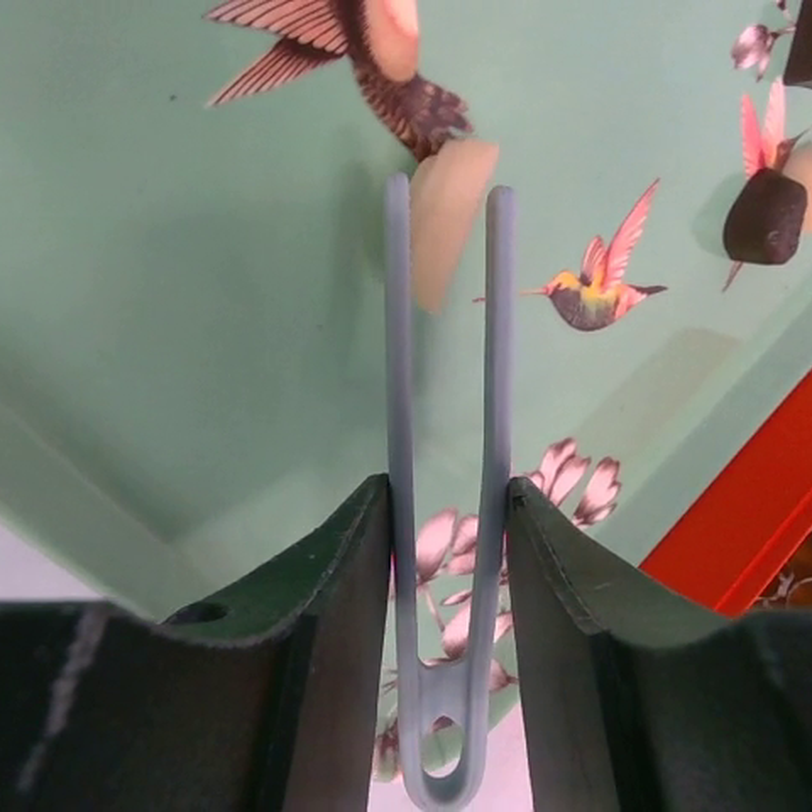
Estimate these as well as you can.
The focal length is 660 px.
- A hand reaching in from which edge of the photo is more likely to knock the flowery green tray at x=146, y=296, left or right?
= left
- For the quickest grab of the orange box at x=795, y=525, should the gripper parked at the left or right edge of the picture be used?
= right
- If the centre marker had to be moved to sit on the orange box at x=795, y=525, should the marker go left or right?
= right
